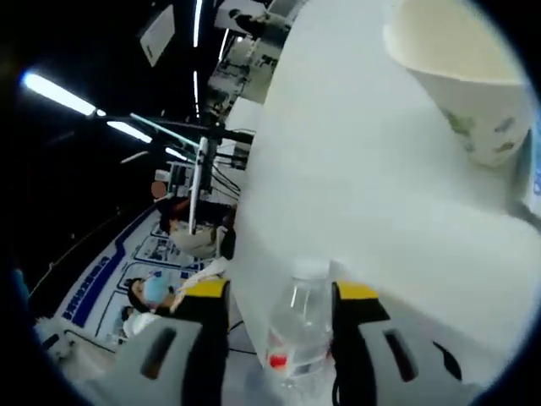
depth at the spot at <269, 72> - 3.71 metres
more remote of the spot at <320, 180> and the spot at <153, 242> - the spot at <153, 242>
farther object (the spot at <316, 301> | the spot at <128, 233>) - the spot at <128, 233>
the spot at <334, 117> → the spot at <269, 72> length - 4.90 metres
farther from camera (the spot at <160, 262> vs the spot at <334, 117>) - the spot at <160, 262>
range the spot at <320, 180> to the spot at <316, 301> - 0.13 metres
